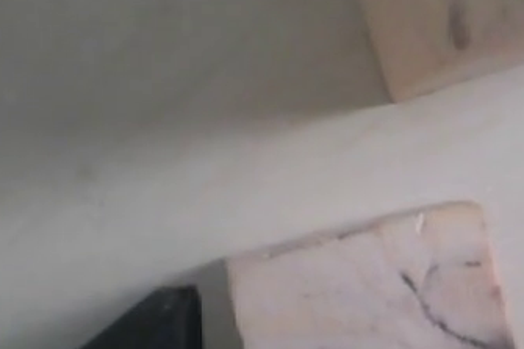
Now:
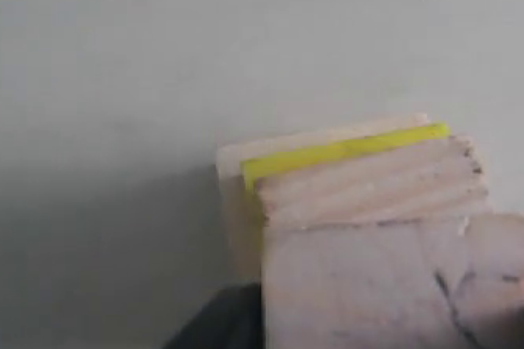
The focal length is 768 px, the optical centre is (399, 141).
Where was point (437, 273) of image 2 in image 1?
moved
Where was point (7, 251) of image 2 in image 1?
out of view
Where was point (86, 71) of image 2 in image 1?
out of view
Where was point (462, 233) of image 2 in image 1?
moved
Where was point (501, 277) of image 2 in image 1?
moved
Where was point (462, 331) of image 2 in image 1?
moved
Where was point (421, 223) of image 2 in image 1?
moved
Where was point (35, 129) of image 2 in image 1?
out of view
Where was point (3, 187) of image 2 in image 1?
out of view
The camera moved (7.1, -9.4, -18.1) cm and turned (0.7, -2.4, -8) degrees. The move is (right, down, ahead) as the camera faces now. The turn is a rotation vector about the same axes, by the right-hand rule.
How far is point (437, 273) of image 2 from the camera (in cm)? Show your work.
Same point in image 1: it moved, so can't triangulate
Depth by eye ~ 10.9 cm
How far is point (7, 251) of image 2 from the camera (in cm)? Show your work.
Same point in image 1: out of view, so can't triangulate
Depth by eye ~ 32.3 cm
